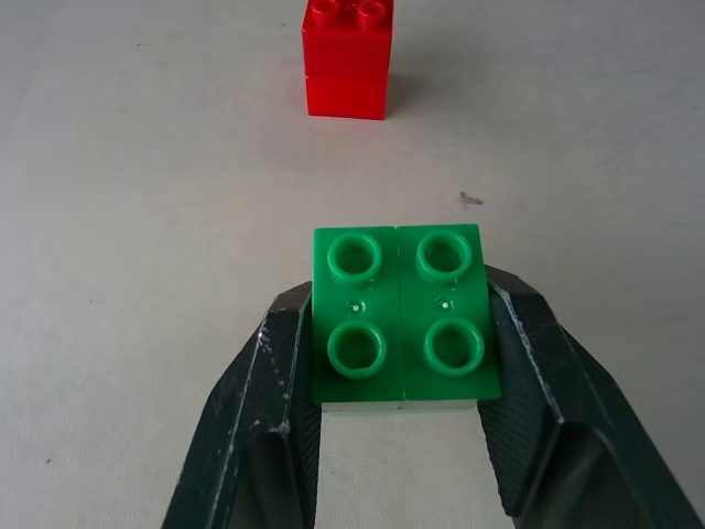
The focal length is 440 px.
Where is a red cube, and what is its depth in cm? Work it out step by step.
Pixel: (346, 33)
Endpoints: (304, 59), (389, 59)
Apparent size = 389 - 304 = 85 px
Actual size ≈ 2.9 cm
Depth = focal length * actual size / apparent size = 440 * 2.9 / 85 = 15.0 cm
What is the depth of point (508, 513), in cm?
7.1
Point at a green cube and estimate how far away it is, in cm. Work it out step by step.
Pixel: (358, 357)
Endpoints: (354, 228), (358, 403)
Apparent size = sqrt((358 - 354)^2 + (403 - 228)^2) = 175 px
Actual size ≈ 3.2 cm
Depth = focal length * actual size / apparent size = 440 * 3.2 / 175 = 8.0 cm
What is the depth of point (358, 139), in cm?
16.3
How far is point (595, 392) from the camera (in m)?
0.061
